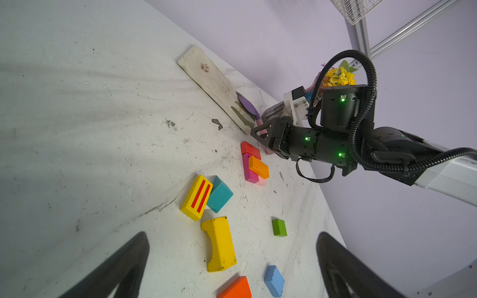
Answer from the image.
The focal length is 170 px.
For the green block at <277, 222> to end up where the pink block at <250, 176> is, the camera-frame move is 58 mm to the left, 94 mm up and 2 mm forward.
Horizontal side of the red block at <249, 149> where the fingertips appear: left
The sideways direction that takes the gripper away from the teal block at <221, 195> is right.
